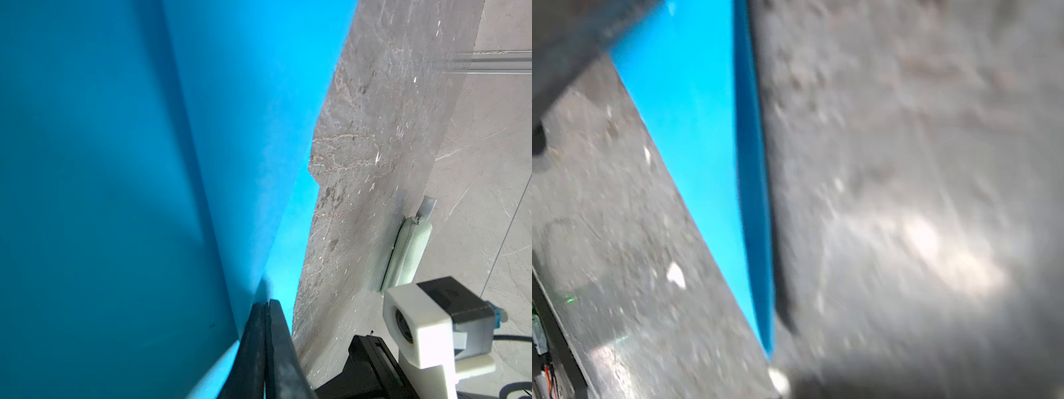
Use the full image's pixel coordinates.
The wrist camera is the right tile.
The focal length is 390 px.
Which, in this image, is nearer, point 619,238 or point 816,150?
point 816,150

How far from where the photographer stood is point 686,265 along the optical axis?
122 mm

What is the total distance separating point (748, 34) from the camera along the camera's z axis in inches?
2.97

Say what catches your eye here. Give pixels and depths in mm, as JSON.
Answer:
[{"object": "blue point", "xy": [701, 102], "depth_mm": 88}]

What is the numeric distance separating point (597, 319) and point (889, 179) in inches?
8.90

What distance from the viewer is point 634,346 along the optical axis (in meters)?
0.186

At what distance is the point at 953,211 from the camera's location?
0.181 feet

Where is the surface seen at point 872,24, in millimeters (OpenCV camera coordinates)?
(11, -24, 57)

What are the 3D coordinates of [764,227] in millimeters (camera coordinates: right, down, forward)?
(-7, 6, 85)

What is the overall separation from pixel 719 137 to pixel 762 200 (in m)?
0.016

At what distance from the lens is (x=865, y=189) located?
0.065 meters

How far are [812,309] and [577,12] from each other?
0.074 meters

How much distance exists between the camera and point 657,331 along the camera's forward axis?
156mm

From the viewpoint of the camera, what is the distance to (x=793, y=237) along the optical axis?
8.2 centimetres

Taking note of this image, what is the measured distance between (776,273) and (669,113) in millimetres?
48

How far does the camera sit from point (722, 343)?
117mm

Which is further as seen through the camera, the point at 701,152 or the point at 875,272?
the point at 701,152
